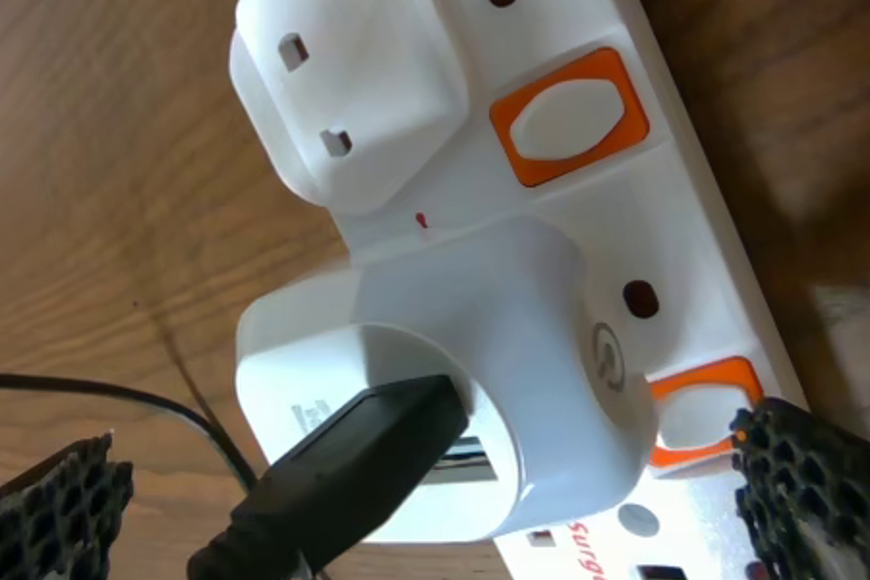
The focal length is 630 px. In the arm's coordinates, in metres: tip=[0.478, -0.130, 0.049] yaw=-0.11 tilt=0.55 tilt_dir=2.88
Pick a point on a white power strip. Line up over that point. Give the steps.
White power strip: pixel (455, 87)
Going straight down, the gripper lands at: (403, 472)
Offset right in the picture ≈ -0.007 m (measured in the arm's xy plane; from this camera angle, the point appears right of the landing spot)
Offset up in the picture ≈ 0.054 m
Picture right, in the arm's axes = (cos(yaw), sin(yaw)) = (cos(-0.11), sin(-0.11)) = (0.994, -0.110)
Picture up, in the arm's axes = (-sin(yaw), cos(yaw)) = (0.110, 0.994)
Move = offset right × picture right + offset up × picture up = -0.007 × (0.994, -0.110) + 0.054 × (0.110, 0.994) = (-0.001, 0.054) m
Goal = tip + move = (0.478, -0.130) + (-0.001, 0.054) = (0.477, -0.076) m
Length of the move = √((-0.001)² + 0.054²) = 0.054 m
Lined up before the move (within 0.02 m)? 0.054 ≥ 0.02, so no
